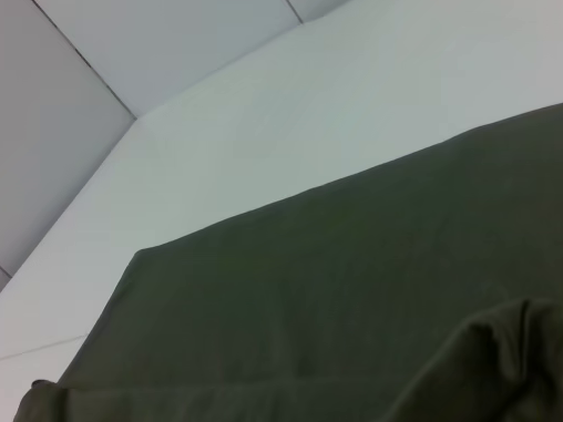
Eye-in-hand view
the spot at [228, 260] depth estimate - 583 millimeters.
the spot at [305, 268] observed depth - 497 millimeters.
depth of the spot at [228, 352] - 476 millimeters.
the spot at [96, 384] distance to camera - 563 millimeters.
